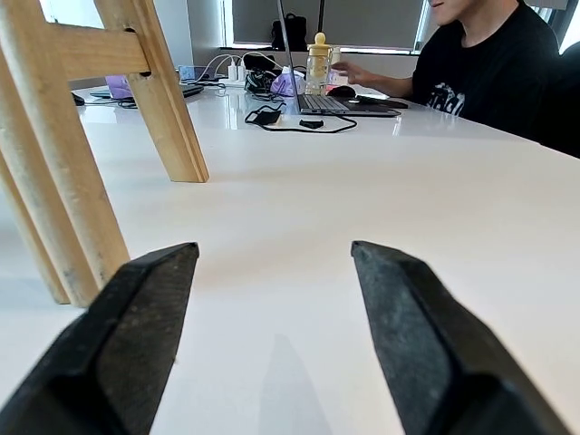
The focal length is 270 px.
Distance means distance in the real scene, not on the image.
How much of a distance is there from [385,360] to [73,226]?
0.453 ft

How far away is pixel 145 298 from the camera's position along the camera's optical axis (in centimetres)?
6.6

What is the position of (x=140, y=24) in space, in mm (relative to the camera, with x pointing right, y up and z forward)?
(-104, 151, 198)

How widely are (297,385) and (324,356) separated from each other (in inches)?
0.71

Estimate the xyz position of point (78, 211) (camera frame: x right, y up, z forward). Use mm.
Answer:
(-91, 10, 122)

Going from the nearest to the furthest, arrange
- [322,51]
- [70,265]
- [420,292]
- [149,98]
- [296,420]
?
[420,292], [296,420], [70,265], [149,98], [322,51]

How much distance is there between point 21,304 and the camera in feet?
0.441

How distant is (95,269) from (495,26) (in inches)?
37.34

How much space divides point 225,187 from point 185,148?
5.0cm

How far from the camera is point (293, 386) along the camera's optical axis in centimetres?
10.9

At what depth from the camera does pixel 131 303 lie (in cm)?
6.1

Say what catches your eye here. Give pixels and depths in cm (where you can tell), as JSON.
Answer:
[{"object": "crossbar", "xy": [91, 50], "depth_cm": 15.2}, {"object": "stool leg", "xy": [63, 172], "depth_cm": 11.5}, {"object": "white table", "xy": [408, 181]}, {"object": "laptop", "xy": [339, 105], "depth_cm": 76.8}]

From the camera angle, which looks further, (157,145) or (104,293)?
(157,145)

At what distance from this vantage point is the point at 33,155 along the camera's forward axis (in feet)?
0.357

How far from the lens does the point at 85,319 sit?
5.7cm

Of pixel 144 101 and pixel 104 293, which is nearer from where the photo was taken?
pixel 104 293

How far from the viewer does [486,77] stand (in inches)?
26.72

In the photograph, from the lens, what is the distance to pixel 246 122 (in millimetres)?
538
